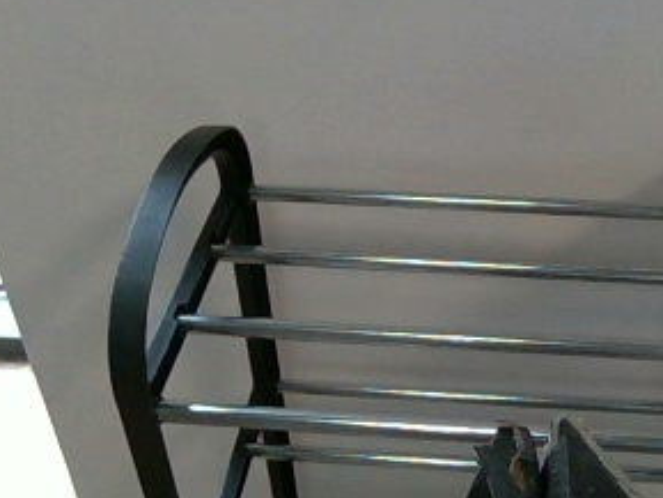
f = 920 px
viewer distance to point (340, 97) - 51.1cm
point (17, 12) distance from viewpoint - 51.4cm
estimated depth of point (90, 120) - 54.7cm
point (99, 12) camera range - 50.6cm
